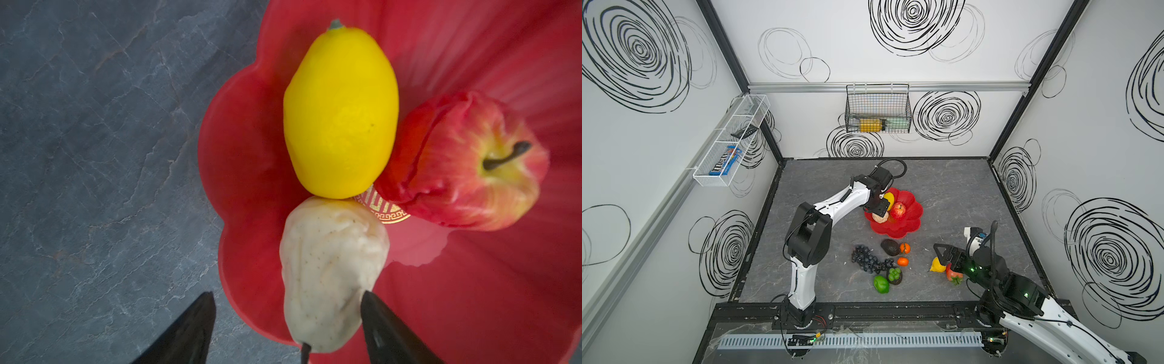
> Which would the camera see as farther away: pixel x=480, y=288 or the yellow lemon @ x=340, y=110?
Pixel x=480, y=288
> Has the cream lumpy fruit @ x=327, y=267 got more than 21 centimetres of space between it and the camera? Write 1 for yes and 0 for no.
0
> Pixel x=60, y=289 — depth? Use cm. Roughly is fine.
20 centimetres
